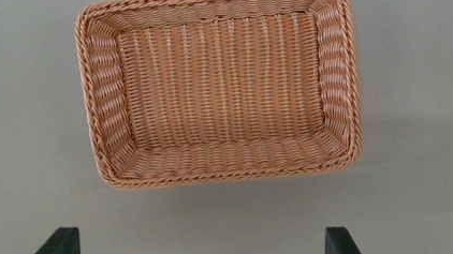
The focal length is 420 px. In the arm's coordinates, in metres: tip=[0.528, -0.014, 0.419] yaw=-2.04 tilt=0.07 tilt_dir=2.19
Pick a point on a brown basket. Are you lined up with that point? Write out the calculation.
Brown basket: at (224, 83)
Where the gripper would land: (232, 78)
Offset right in the image ≈ -0.011 m
Offset up in the image ≈ -0.005 m
Image right, in the arm's axes = (cos(yaw), sin(yaw)) = (cos(-2.04), sin(-2.04)) = (-0.452, -0.892)
Image up, in the arm's axes = (-sin(yaw), cos(yaw)) = (0.892, -0.452)
Move = offset right * image right + offset up * image up = -0.011 * (-0.452, -0.892) + (-0.005) * (0.892, -0.452) = (0.001, 0.012) m
New position = tip + move = (0.528, -0.014) + (0.001, 0.012) = (0.529, -0.002) m
Length of the move = sqrt(0.001^2 + 0.012^2) = 0.012 m
Lined up (within 0.02 m)? 0.012 < 0.02, so yes
